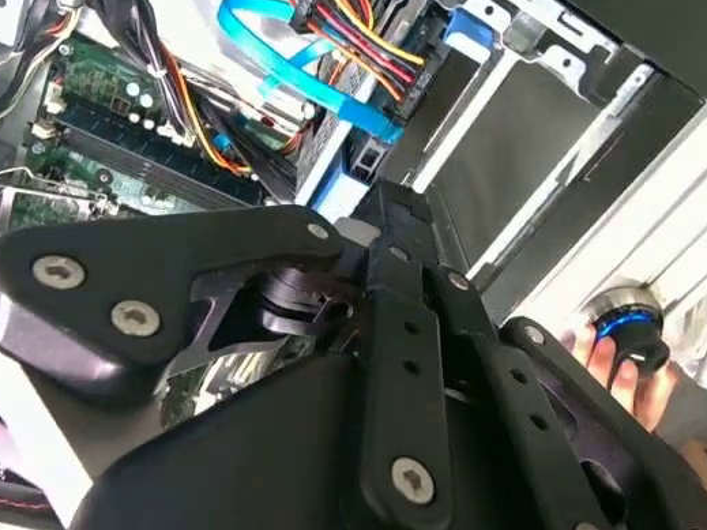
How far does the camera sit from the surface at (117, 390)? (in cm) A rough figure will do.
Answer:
7 cm
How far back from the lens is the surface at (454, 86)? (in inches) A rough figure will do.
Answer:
8 in
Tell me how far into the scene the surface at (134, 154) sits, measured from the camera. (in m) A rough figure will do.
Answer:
0.33 m
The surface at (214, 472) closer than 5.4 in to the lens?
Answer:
yes
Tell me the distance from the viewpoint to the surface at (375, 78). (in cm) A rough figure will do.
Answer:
20 cm
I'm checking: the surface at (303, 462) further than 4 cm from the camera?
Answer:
yes
